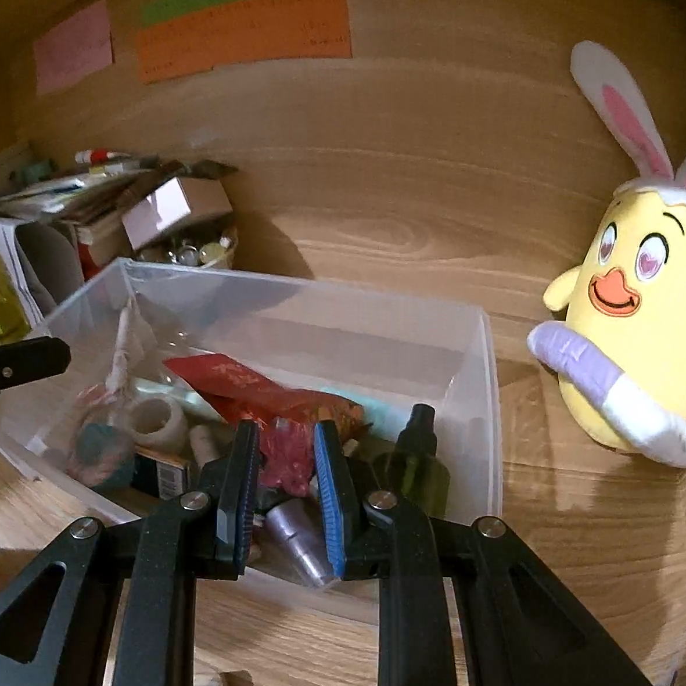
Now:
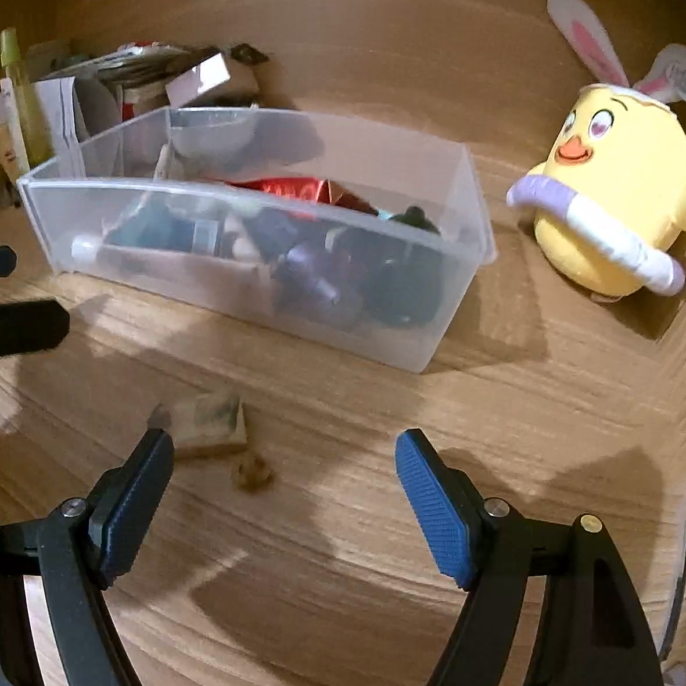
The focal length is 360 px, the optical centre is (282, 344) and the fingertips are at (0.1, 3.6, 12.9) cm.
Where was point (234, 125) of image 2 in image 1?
[202, 275]
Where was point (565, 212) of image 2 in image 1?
[600, 401]
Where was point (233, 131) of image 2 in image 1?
[202, 280]
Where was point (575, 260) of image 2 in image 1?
[603, 433]
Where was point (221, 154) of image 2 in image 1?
[191, 303]
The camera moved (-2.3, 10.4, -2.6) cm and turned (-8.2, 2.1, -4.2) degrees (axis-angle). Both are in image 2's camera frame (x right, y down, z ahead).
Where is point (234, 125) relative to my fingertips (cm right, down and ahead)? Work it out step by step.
Same point in image 1: (202, 275)
Lens distortion: too large to triangulate
Estimated depth ≈ 25.5 cm
Right of the camera ≈ -3.9 cm
Down from the camera ≈ -18.1 cm
Offset = (right, down, depth) − fingertips = (-3.9, -18.1, 25.5) − (0.1, 3.6, 12.9) = (-4.0, -21.7, 12.6) cm
If I closed now, would that point be between the fingertips? no
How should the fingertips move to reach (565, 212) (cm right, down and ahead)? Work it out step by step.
Same point in image 1: (600, 401)
Lens distortion: too large to triangulate
Estimated depth ≈ 16.2 cm
Right of the camera ≈ 17.8 cm
Down from the camera ≈ -8.3 cm
Offset = (right, down, depth) − fingertips = (17.8, -8.3, 16.2) − (0.1, 3.6, 12.9) = (17.7, -11.9, 3.3) cm
If I closed now, would that point be between the fingertips? no
